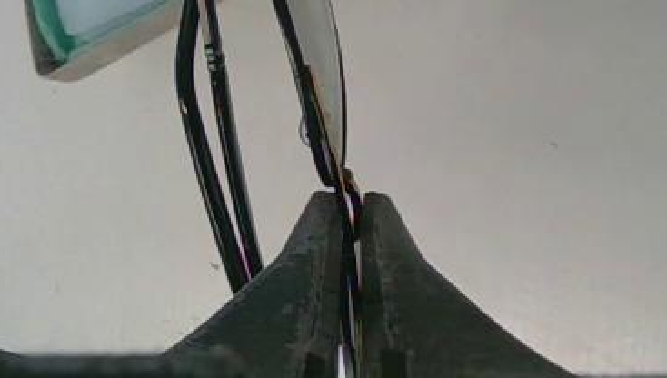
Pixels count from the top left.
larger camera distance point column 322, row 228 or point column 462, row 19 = Point column 462, row 19.
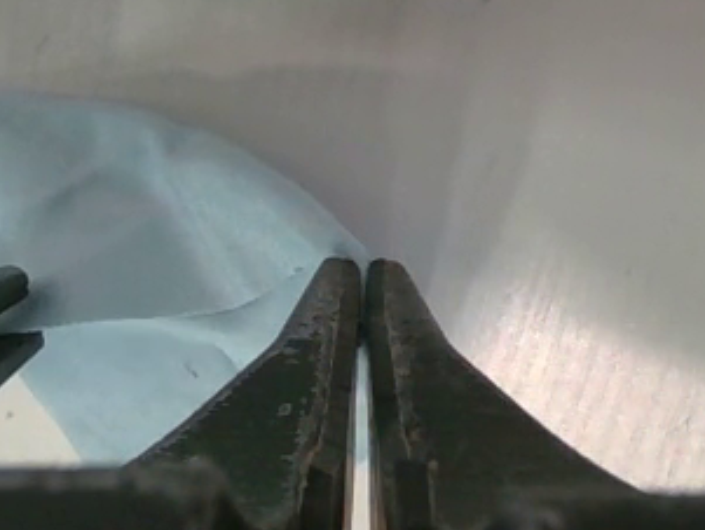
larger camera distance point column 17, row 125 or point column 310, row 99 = Point column 17, row 125.
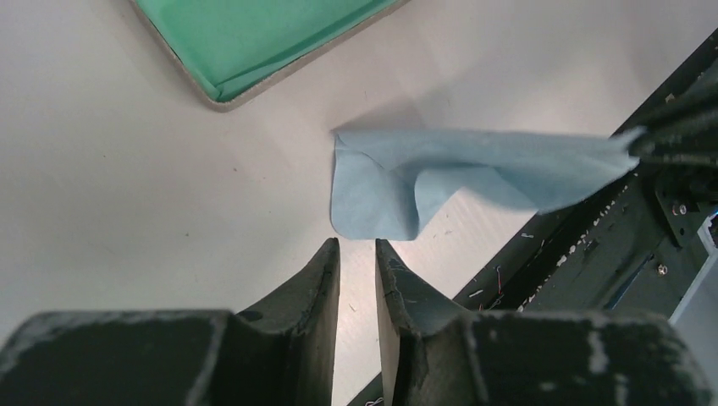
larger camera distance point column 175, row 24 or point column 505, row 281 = Point column 505, row 281.
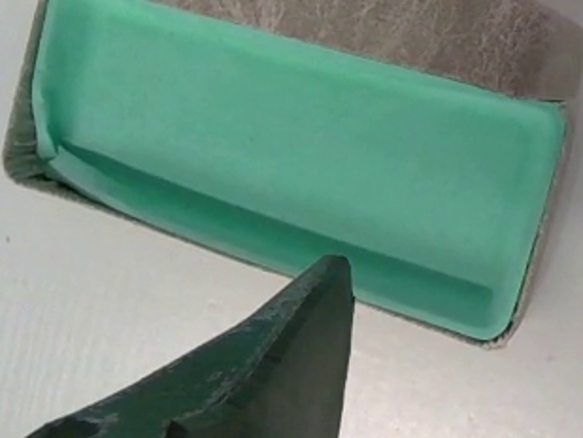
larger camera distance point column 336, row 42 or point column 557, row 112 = Point column 557, row 112.
